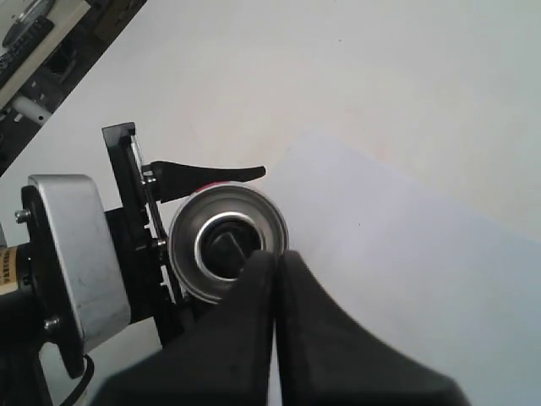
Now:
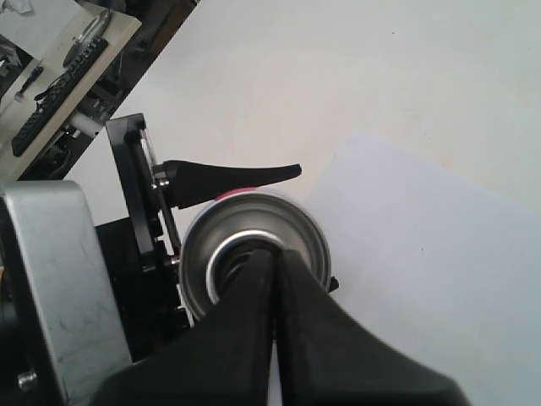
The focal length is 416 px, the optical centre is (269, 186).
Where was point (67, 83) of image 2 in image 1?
[9, 64]
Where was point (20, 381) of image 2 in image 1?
[46, 324]
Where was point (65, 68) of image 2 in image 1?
[6, 48]
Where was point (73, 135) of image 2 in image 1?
[14, 119]
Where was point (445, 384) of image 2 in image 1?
on the gripper
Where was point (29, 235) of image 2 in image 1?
[55, 213]
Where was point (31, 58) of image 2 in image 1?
out of view
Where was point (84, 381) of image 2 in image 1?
[98, 323]
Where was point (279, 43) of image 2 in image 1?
[235, 47]
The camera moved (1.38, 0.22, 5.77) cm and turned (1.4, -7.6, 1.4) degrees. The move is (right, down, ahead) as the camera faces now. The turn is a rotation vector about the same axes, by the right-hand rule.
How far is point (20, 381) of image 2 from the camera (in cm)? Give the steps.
Match in image 1: (46, 324)
Lens distortion: small
Without the rotation = (46, 324) rotated by (-1.4, 7.6, -1.4) degrees = (114, 331)
Disparity in x = 114 − 20 = 94 px
Pixels from centre = 114 − 269 = -155 px
Depth = (focal length × move right − pixels from centre × move ahead) ÷ disparity = (416 × 1.38 − (-155) × 5.77) ÷ 94 = (574.08 − (-894.35)) ÷ 94 = 1468.43 ÷ 94 = 15.6 cm
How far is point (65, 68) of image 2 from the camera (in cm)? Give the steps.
Match in image 1: (6, 48)
Lens distortion: small
Without the rotation = (6, 48) rotated by (-1.4, 7.6, -1.4) degrees = (76, 74)
Disparity in x = 76 − 65 = 11 px
Pixels from centre = 76 − 269 = -193 px
Depth = (focal length × move right − pixels from centre × move ahead) ÷ disparity = (416 × 1.38 − (-193) × 5.77) ÷ 11 = (574.08 − (-1113.61)) ÷ 11 = 1687.69 ÷ 11 = 153.4 cm
